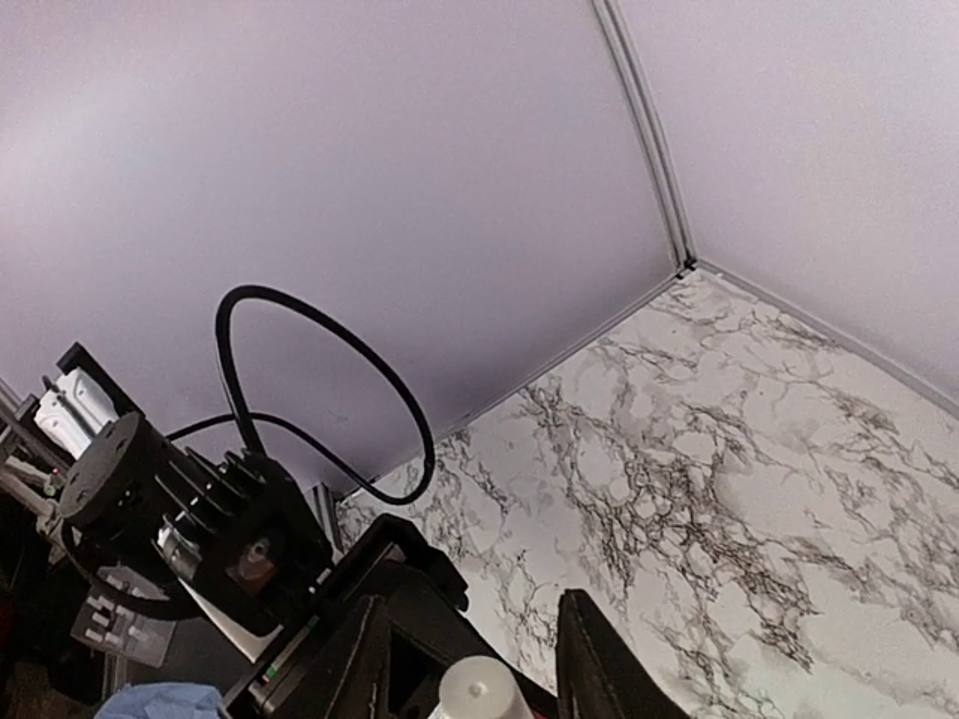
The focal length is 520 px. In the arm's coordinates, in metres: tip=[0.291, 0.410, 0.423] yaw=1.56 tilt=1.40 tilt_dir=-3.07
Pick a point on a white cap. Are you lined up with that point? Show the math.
White cap: at (477, 688)
Going straight down, the gripper lands: below the image
Error right in the image ≈ -0.002 m
Error up in the image ≈ -0.013 m (measured in the arm's xy plane; from this camera angle, the point appears above the landing spot)
Image right, in the arm's axes = (cos(yaw), sin(yaw)) = (cos(1.56), sin(1.56)) = (0.011, 1.000)
Image up, in the arm's axes = (-sin(yaw), cos(yaw)) = (-1.000, 0.011)
Move = error right × image right + error up × image up = -0.002 × (0.011, 1.000) + (-0.013) × (-1.000, 0.011) = (0.013, -0.002) m
Target = tip + move = (0.291, 0.410) + (0.013, -0.002) = (0.304, 0.408) m
Length of the move = √(0.013² + (-0.002)²) = 0.013 m
Lined up (within 0.02 m)? 0.013 < 0.02, so yes
